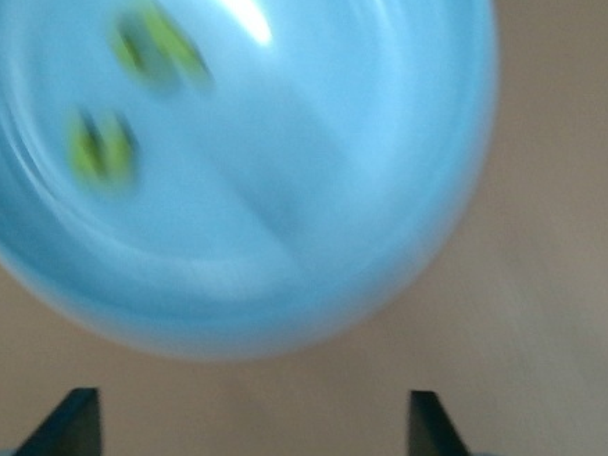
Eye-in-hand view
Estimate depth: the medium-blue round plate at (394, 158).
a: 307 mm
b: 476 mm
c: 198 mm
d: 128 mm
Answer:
c
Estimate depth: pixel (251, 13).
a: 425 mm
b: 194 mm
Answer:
b
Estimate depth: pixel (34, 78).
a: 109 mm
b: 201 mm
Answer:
b
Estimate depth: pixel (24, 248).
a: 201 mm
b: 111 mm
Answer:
a
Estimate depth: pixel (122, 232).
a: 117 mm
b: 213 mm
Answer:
b
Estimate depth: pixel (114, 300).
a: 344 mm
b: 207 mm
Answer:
b
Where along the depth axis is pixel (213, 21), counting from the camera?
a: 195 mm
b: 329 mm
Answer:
a
